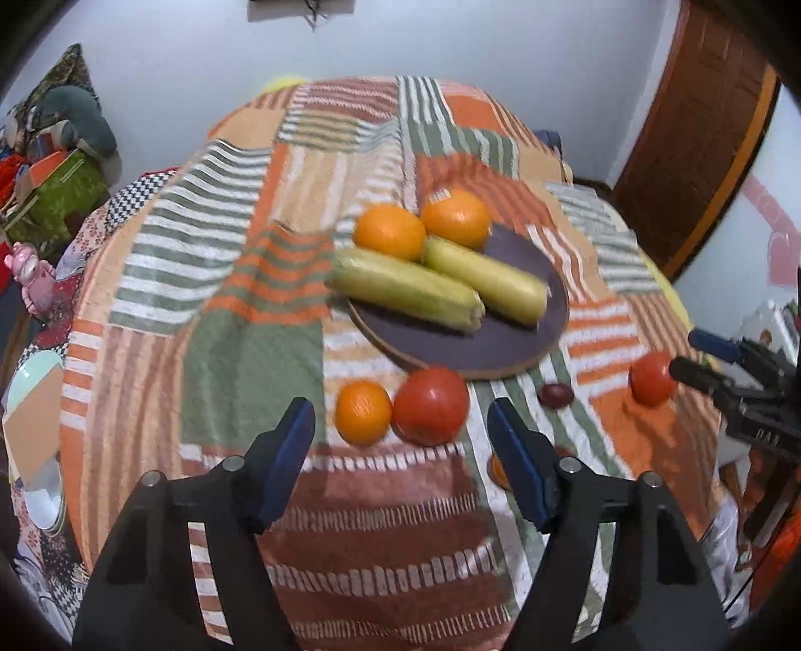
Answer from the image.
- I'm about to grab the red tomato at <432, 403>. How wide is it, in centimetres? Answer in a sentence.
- Side to side, the width of the red tomato at <432, 403> is about 4.1 centimetres.
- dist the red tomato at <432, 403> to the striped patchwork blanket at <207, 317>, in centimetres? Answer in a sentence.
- The distance from the red tomato at <432, 403> to the striped patchwork blanket at <207, 317> is 17.4 centimetres.
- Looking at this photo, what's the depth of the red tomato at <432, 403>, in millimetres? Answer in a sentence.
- The red tomato at <432, 403> is at a depth of 159 millimetres.
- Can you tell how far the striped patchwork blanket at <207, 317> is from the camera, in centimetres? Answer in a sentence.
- The striped patchwork blanket at <207, 317> is at a depth of 19.9 centimetres.
